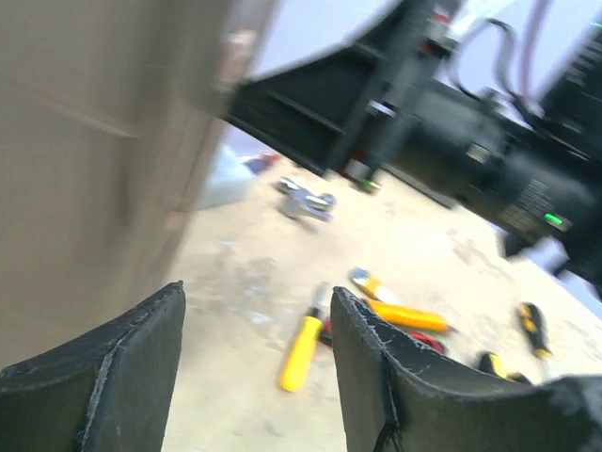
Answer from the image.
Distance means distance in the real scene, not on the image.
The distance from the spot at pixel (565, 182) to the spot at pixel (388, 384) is 8 inches.
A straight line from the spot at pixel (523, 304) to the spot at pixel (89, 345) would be 27 inches long.
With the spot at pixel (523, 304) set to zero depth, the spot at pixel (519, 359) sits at -4 inches.
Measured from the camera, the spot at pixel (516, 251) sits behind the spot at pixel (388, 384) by 7 inches.
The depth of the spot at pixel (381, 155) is 9 inches.
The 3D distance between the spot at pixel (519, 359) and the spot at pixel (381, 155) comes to 18 inches.
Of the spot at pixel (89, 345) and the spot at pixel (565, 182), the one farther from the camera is the spot at pixel (565, 182).
